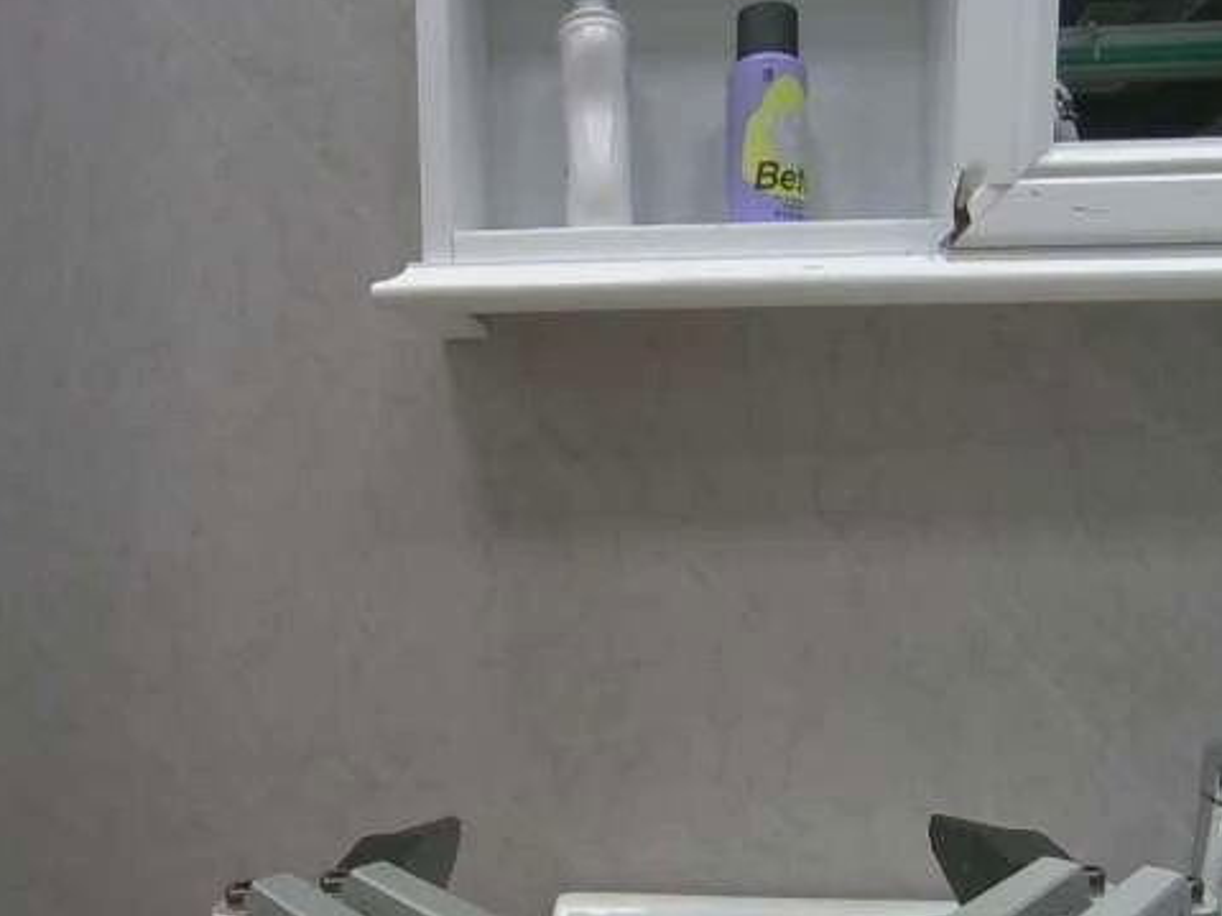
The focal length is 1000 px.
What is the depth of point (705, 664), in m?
0.64
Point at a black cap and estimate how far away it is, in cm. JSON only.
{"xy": [769, 29], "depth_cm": 52.4}
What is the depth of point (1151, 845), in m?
0.61
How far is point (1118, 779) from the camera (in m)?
0.63
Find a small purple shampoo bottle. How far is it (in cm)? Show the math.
Pixel: (769, 139)
Opposite edges: (728, 112), (804, 112)
Apparent size = 804 - 728 = 76 px
Real size ≈ 4.1 cm
Depth = focal length · real size / apparent size = 1000 · 4.1 / 76 = 53.9 cm
